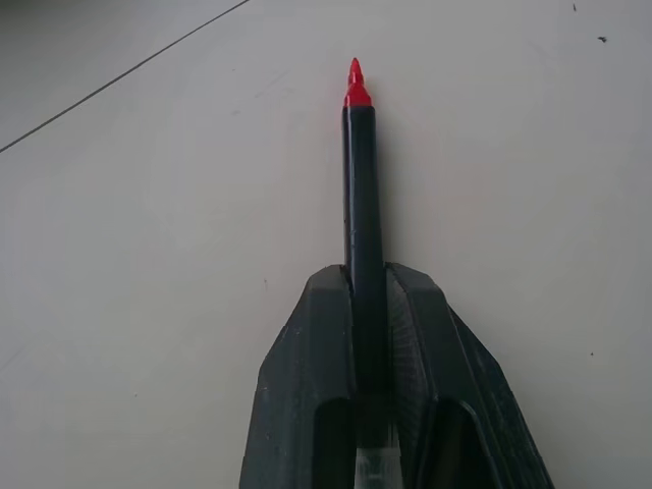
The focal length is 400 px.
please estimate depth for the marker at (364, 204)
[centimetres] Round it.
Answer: 10
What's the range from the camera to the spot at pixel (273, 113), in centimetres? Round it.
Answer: 13
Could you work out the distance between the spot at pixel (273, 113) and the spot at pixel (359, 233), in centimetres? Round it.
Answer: 6
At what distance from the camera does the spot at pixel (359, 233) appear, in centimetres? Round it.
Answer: 10
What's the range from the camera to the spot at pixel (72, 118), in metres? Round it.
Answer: 0.14
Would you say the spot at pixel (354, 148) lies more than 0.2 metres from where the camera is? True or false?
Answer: False
